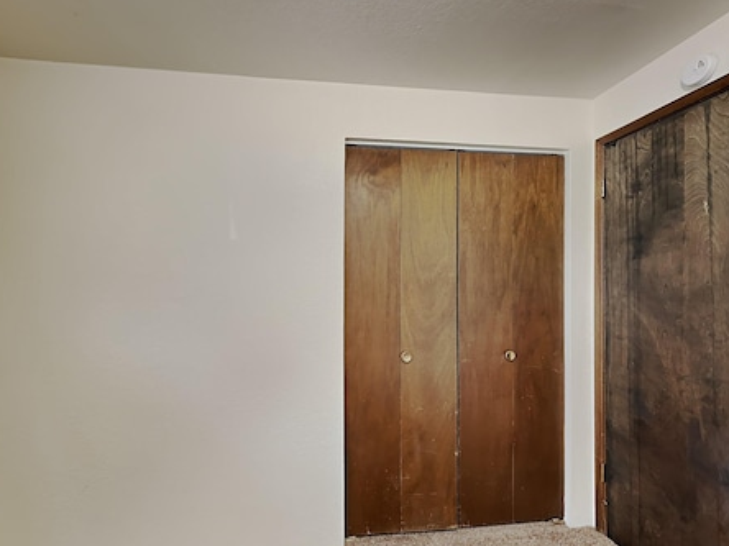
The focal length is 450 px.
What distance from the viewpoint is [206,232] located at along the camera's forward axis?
2067 mm

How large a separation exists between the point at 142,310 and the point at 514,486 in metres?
2.07

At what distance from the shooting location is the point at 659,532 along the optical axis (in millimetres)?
1983

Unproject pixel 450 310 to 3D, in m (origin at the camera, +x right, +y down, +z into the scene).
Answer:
(0.43, 0.20, 2.33)

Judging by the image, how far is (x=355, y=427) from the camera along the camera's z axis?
2.24 m

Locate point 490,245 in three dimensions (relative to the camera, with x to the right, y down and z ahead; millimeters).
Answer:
(641, -140, 2371)

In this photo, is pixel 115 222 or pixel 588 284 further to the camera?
pixel 588 284

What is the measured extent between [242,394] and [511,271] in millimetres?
1487

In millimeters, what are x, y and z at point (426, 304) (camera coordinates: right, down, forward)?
(305, 162, 2306)

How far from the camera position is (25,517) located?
1.89m

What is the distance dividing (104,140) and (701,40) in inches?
97.2

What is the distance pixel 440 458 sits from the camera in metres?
2.31

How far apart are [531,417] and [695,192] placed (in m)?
1.28

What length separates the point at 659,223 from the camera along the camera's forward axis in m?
1.99

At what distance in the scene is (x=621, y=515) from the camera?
7.23 feet

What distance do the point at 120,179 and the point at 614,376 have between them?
2.51 metres

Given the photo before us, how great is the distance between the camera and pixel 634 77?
2.15m

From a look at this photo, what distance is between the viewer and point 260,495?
2090 mm

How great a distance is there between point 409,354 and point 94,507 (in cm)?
161
